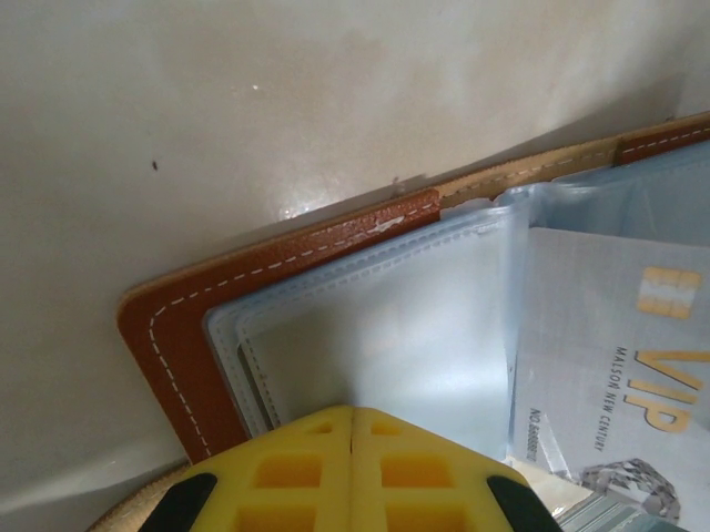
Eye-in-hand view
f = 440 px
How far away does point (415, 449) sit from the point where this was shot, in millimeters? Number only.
71
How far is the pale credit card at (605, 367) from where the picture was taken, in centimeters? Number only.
9.4
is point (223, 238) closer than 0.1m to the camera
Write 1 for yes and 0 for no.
1
